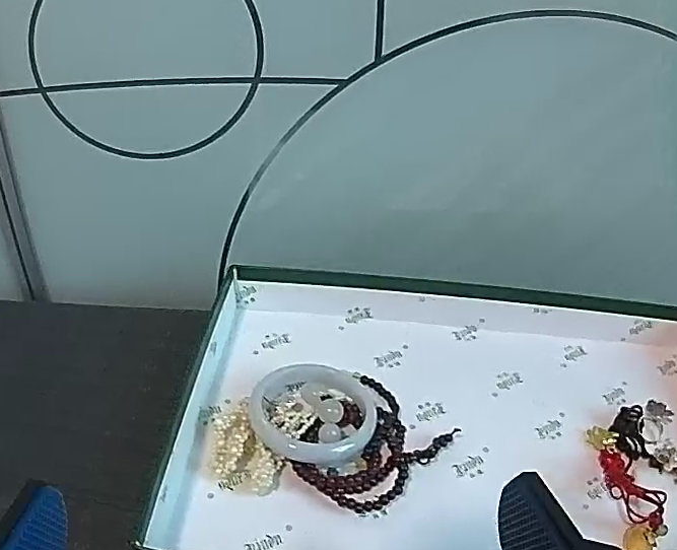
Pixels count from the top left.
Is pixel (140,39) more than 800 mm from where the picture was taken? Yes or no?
no
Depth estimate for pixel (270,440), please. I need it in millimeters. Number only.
308
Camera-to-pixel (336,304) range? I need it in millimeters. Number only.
412
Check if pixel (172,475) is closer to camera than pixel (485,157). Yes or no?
yes
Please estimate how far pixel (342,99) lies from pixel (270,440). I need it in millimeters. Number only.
206
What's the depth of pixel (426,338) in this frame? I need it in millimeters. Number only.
405
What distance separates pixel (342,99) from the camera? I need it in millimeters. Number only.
373
